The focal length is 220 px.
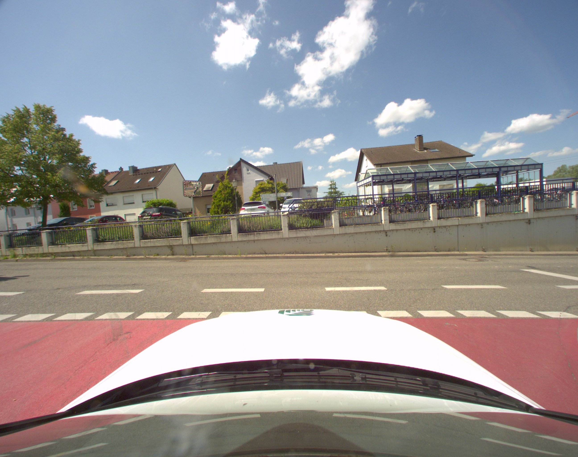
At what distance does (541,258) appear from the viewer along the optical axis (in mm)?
9934

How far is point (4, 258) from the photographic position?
38.1 ft

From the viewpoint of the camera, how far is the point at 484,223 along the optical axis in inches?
445

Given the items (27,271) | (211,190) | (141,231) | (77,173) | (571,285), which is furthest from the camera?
(211,190)

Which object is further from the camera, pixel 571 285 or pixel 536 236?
pixel 536 236

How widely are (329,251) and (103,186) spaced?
57.7 ft

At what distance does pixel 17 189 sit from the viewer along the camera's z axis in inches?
554

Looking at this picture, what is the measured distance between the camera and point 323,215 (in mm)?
11589

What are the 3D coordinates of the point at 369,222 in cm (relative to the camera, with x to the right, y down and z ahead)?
(400, -25, 1126)

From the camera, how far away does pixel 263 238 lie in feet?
35.8

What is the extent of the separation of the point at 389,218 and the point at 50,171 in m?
20.4

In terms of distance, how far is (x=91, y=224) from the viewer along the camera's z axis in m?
12.7

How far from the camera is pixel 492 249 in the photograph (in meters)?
11.4

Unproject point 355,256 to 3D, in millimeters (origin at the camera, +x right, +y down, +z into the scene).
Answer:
(3050, 1425, 10591)

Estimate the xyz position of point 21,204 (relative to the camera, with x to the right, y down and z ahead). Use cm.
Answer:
(-1620, -135, 1292)

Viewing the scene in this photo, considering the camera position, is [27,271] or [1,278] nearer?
[1,278]

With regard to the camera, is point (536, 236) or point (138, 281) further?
point (536, 236)

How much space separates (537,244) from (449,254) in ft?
17.0

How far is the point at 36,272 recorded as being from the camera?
8245 millimetres

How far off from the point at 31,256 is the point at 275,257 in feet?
43.7

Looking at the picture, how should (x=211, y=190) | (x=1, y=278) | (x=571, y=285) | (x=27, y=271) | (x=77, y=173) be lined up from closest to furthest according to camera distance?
(x=571, y=285) → (x=1, y=278) → (x=27, y=271) → (x=77, y=173) → (x=211, y=190)

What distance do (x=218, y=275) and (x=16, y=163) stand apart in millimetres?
14925

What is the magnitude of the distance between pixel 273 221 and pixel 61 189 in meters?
13.6
